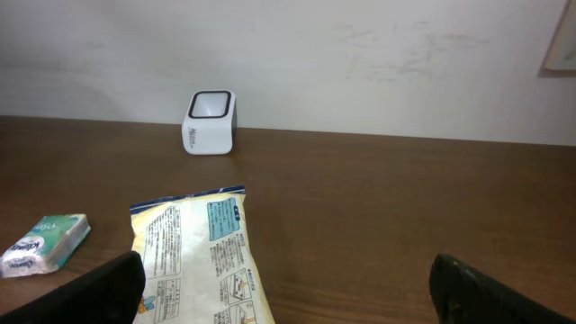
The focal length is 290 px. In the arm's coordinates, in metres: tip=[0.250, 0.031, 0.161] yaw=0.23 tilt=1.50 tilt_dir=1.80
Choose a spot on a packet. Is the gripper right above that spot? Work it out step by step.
Packet: at (39, 255)
Where the gripper would land: below the picture
Error right in the picture ≈ -0.247 m
Error up in the picture ≈ 0.138 m
Picture right, in the arm's axes = (cos(yaw), sin(yaw)) = (cos(0.23), sin(0.23)) = (0.974, 0.228)
Picture up, in the arm's axes = (-sin(yaw), cos(yaw)) = (-0.228, 0.974)
Move = error right * picture right + error up * picture up = -0.247 * (0.974, 0.228) + 0.138 * (-0.228, 0.974) = (-0.272, 0.078) m
Target = tip + move = (0.250, 0.031) + (-0.272, 0.078) = (-0.022, 0.109) m
Length of the move = sqrt((-0.272)^2 + 0.078^2) = 0.283 m
Lined up (within 0.02 m)? 0.283 >= 0.02, so no
